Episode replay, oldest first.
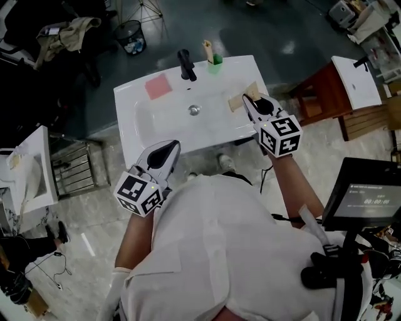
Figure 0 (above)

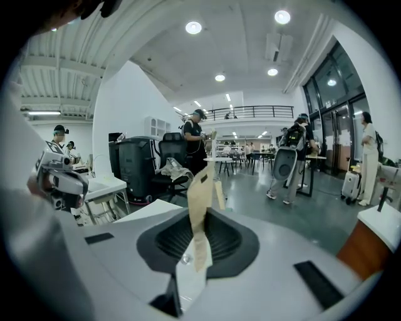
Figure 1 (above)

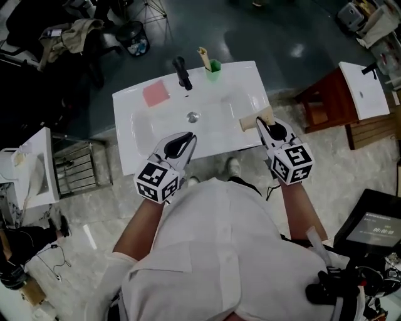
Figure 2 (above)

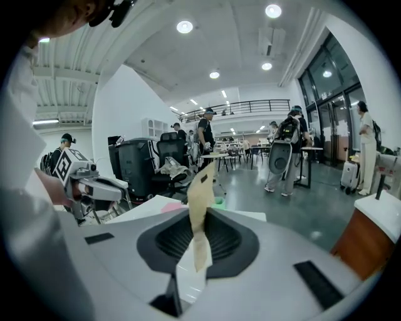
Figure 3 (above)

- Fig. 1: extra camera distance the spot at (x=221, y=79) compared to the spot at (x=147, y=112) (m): 1.58
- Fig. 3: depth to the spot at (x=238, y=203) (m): 1.27
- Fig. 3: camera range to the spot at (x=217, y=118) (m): 5.72
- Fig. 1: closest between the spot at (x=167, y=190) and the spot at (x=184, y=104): spot at (x=167, y=190)
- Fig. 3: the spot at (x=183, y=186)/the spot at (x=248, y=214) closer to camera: spot at (x=248, y=214)
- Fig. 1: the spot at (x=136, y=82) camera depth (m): 1.98
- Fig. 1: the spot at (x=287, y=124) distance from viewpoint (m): 4.27
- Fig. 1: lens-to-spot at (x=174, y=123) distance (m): 3.89
